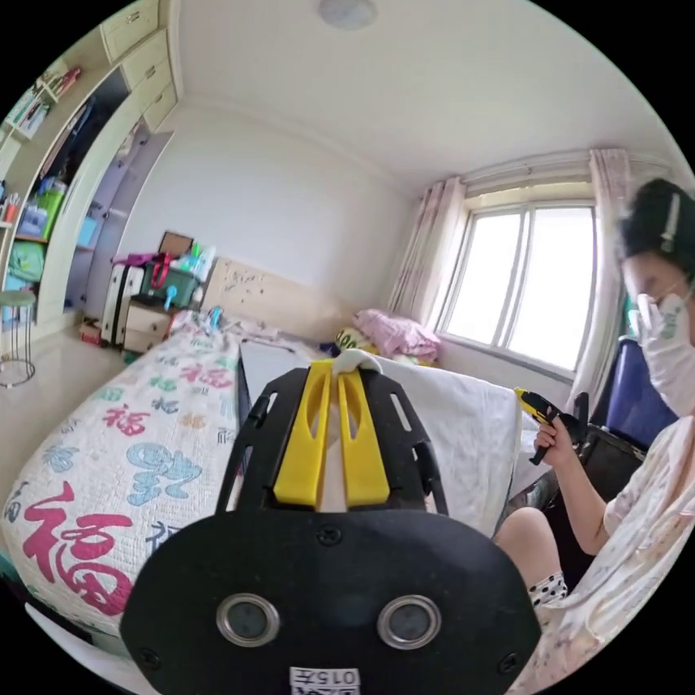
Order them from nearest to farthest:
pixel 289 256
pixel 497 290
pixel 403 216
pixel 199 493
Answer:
pixel 199 493, pixel 497 290, pixel 289 256, pixel 403 216

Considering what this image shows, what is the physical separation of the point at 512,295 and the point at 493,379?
4.241 ft

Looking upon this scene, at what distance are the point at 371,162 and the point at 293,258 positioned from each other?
2514mm

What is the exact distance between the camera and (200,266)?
2.87 meters

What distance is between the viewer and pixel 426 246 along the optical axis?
3701 millimetres

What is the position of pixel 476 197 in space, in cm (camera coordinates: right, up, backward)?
(228.3, 262.7, -314.6)

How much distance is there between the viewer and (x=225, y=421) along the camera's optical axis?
906 mm

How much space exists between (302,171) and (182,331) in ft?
11.20

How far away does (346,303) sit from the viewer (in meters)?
4.21

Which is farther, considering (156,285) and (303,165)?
(303,165)

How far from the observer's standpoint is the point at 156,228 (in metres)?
2.59

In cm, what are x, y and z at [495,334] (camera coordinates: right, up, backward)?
(211.9, 20.1, -289.2)

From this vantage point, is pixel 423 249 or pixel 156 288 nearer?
pixel 156 288

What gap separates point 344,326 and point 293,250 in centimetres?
164.5

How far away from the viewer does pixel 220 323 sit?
2790 millimetres

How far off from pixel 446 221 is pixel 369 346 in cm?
257.9

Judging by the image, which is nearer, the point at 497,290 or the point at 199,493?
the point at 199,493

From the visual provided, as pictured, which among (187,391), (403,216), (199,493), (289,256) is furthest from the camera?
(403,216)

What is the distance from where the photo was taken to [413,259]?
3.96 m

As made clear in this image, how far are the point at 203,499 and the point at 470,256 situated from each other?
14.825ft

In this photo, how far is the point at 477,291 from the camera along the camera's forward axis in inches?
131.69

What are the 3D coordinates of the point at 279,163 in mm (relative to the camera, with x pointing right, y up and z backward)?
(-1151, 3284, -3168)

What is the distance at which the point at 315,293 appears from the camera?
392.0 cm
